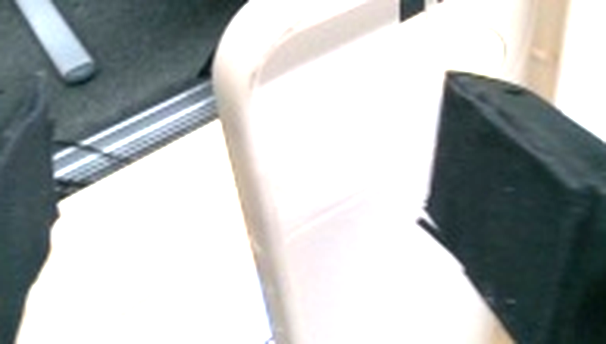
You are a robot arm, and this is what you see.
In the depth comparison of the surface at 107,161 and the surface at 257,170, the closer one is the surface at 257,170.
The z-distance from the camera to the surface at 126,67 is 51 in.
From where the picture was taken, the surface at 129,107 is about 49 in away.
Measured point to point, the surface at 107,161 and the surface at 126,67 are 10 in apart.
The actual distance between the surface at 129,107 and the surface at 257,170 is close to 46 in.
